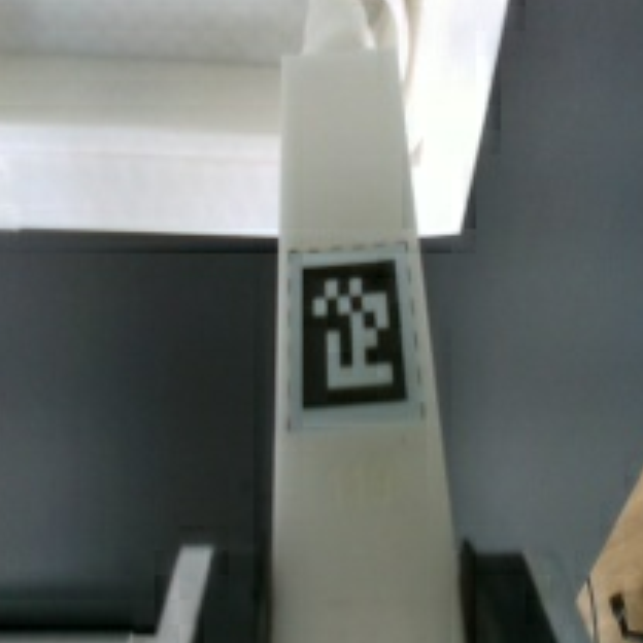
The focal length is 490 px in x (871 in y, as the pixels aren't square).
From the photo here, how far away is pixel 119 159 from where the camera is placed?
180mm

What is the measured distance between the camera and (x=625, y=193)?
0.225 m

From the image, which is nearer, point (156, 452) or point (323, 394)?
point (323, 394)

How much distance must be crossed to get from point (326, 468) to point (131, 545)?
0.314 metres

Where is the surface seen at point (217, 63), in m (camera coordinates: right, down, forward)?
(-0.040, -0.056, 0.190)

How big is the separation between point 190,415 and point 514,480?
0.212 metres

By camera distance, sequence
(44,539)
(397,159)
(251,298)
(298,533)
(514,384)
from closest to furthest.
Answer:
(298,533) < (397,159) < (251,298) < (514,384) < (44,539)

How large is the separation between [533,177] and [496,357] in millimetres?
70

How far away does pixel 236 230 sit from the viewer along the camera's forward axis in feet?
0.632

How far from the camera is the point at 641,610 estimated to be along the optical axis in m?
1.883

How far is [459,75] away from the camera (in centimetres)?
16.5

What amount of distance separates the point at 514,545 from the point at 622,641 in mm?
2065

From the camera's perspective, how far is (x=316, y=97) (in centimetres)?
10.4

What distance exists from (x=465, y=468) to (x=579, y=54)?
16.8 cm

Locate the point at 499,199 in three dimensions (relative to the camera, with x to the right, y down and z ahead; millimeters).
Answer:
(82, -32, 224)

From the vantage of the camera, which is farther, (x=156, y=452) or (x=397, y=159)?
(x=156, y=452)

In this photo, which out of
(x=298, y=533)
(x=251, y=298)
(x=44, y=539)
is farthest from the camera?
(x=44, y=539)

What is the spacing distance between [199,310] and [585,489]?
0.266 meters

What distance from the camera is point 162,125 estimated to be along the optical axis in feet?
0.581

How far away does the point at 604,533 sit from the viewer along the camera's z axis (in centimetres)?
35.8

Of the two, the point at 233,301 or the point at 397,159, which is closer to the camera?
the point at 397,159

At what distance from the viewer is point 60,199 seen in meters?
0.186

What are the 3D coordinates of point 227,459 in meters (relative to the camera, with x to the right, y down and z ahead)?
(-0.059, 0.049, 0.308)
